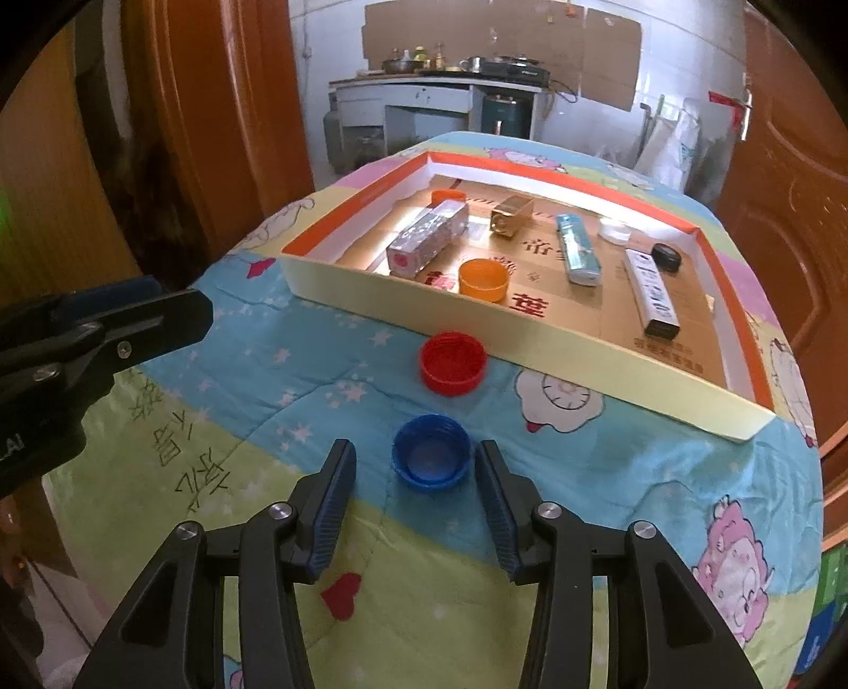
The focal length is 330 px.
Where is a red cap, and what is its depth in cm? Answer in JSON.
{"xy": [453, 363], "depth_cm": 15.1}
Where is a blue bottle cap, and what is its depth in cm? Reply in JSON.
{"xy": [432, 451], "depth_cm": 12.8}
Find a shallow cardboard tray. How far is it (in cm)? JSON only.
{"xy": [477, 332], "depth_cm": 15.1}
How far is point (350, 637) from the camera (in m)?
0.08
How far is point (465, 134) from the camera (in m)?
0.51
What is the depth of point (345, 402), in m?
0.15
